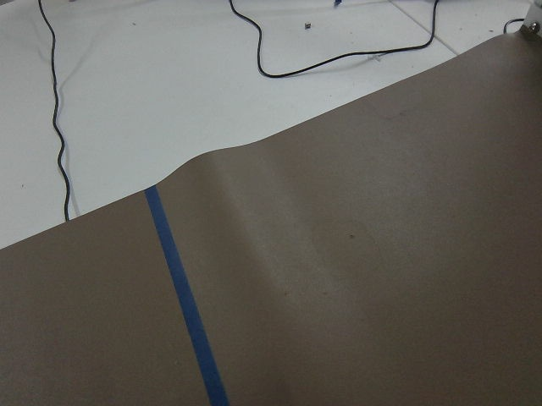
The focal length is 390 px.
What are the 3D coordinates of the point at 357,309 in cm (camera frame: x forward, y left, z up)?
(24.6, -5.4, -6.5)

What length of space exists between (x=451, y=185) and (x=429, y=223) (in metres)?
0.037

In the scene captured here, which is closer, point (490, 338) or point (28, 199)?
point (490, 338)

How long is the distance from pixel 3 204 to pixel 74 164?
94 mm

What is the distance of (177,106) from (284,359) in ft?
1.297

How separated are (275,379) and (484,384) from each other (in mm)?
115

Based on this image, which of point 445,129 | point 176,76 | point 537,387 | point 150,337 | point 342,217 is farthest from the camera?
point 176,76

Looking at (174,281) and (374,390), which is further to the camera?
(174,281)

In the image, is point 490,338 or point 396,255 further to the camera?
point 396,255

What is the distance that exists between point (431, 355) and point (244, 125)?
353 millimetres

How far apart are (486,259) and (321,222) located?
10.9cm

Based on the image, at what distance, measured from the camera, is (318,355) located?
23.4 cm

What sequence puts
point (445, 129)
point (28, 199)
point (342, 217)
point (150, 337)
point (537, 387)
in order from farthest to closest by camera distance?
1. point (28, 199)
2. point (445, 129)
3. point (342, 217)
4. point (150, 337)
5. point (537, 387)

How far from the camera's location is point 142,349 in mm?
251

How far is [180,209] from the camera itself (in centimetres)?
30.7

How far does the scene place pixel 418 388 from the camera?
0.715 feet

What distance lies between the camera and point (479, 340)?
0.227 m

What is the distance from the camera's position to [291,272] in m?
0.266

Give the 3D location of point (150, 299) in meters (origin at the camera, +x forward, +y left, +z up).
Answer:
(0.269, 0.083, -0.065)

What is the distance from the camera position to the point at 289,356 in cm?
23.7

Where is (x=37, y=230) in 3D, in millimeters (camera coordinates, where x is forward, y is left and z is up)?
(448, 266, -29)

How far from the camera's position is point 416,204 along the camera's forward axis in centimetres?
28.2

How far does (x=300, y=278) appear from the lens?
0.263 metres
